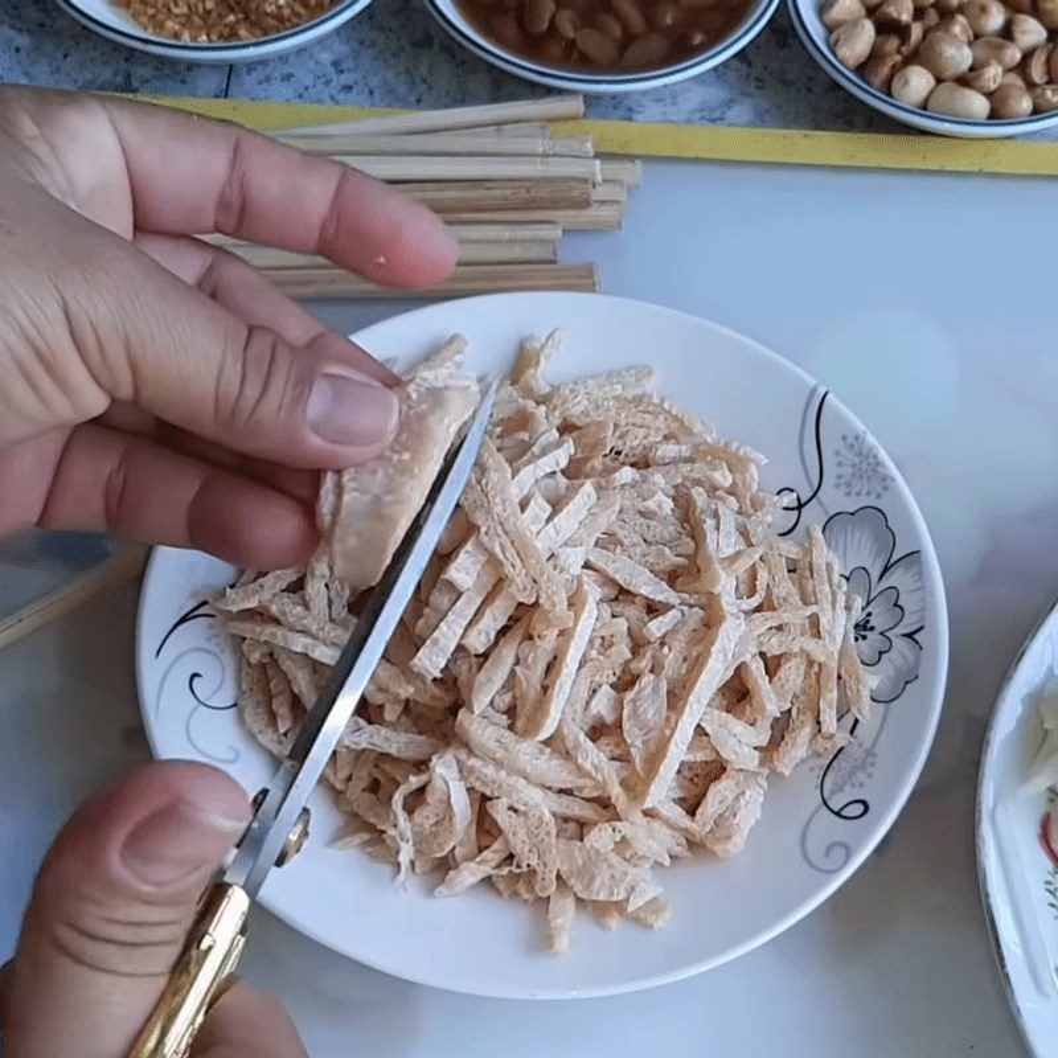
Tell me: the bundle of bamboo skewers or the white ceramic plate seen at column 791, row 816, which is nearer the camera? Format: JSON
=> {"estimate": "white ceramic plate"}
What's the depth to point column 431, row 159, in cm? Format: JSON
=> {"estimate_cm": 53.3}
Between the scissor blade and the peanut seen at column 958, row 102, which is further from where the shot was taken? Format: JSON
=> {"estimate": "peanut"}
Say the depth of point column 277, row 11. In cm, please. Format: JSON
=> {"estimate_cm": 57.7}
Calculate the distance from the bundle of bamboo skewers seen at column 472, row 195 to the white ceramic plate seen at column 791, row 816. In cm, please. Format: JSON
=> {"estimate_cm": 20.0}
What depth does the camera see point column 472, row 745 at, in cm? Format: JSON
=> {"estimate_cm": 44.0}
